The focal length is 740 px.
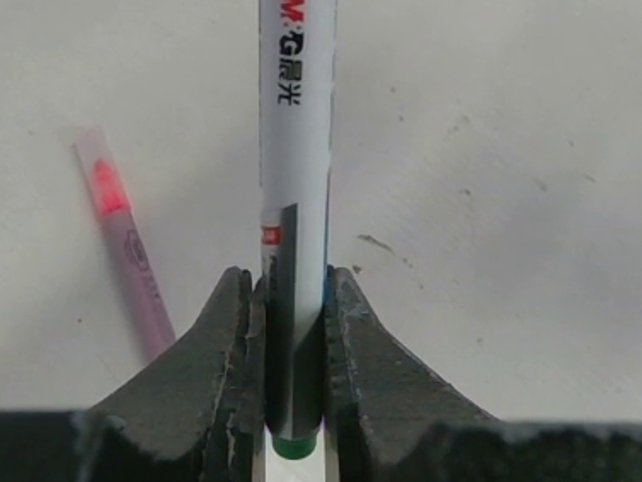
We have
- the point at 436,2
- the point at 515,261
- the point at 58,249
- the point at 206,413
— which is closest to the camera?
the point at 206,413

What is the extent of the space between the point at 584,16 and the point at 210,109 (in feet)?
0.787

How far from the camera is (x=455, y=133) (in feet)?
1.191

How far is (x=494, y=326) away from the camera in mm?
323

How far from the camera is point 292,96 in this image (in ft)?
0.324

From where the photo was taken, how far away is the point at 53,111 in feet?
1.006

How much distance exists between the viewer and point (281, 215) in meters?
0.110

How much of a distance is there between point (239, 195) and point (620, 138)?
0.698ft

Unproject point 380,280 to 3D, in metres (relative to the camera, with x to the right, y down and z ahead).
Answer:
(0.025, 0.016, 0.317)

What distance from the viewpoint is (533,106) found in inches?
15.18

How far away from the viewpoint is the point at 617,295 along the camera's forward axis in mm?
349

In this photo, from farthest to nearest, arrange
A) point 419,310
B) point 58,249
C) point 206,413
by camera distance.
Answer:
1. point 419,310
2. point 58,249
3. point 206,413

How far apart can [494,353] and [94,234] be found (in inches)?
6.77

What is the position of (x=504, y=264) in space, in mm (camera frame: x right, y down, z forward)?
(83, 10, 338)

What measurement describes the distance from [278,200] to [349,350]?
24 mm

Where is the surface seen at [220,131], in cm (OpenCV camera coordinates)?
(-4.4, -4.8, 32.5)

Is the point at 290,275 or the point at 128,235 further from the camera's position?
the point at 128,235

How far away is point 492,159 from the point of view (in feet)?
1.188

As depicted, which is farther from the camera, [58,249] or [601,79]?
[601,79]

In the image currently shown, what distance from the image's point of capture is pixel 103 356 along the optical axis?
27.1 cm

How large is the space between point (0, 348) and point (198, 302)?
73mm

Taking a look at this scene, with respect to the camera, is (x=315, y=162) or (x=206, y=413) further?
(x=315, y=162)

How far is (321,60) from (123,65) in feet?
0.828
